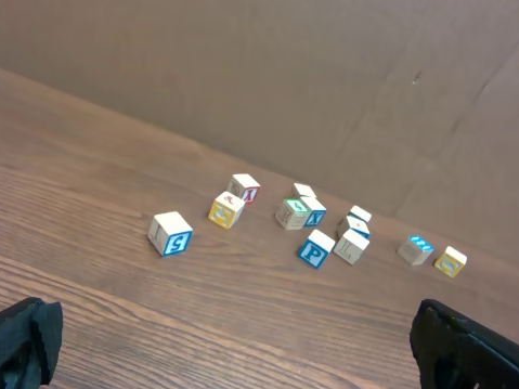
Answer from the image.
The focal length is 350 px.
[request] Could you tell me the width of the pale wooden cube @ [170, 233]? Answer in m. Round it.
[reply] roughly 0.04 m
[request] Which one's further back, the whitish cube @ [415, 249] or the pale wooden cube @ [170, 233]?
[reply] The whitish cube, I'd say.
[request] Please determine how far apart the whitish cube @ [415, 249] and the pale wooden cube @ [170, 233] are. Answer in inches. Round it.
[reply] That's roughly 15 in.
